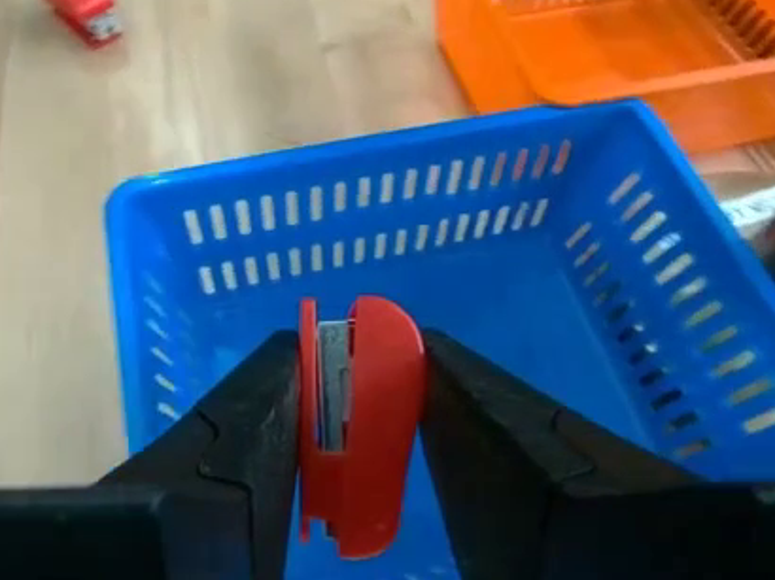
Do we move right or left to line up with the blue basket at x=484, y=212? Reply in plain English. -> From the hand's current position, the blue basket at x=484, y=212 is to the right.
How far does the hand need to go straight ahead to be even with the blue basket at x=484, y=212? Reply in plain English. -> The approach-axis offset between the TCP and the blue basket at x=484, y=212 is 92 mm.
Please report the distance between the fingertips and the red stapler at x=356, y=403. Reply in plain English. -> The red stapler at x=356, y=403 sits 18 mm from the gripper's fingertips.
